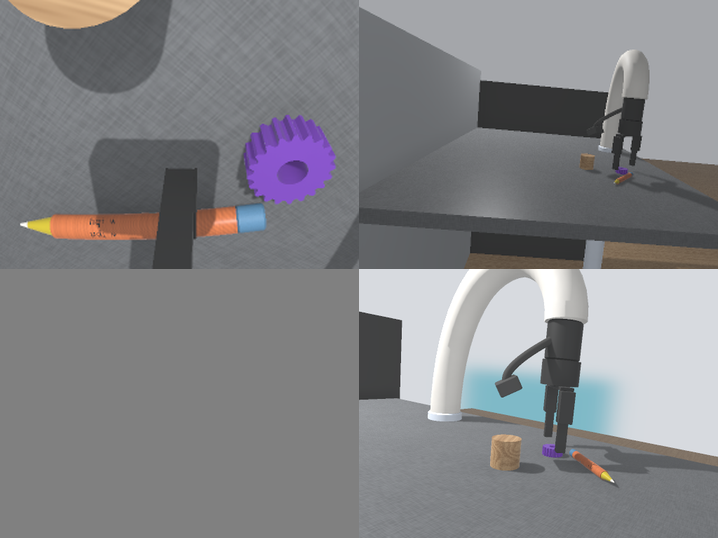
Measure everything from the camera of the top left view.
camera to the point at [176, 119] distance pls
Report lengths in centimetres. 13.5 cm.
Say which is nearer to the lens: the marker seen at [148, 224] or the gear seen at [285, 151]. The gear.
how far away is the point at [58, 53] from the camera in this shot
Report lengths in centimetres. 12.1 cm.
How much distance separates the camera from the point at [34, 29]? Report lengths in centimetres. 11.5 cm.
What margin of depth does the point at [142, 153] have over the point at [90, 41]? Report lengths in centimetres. 3.0 cm.
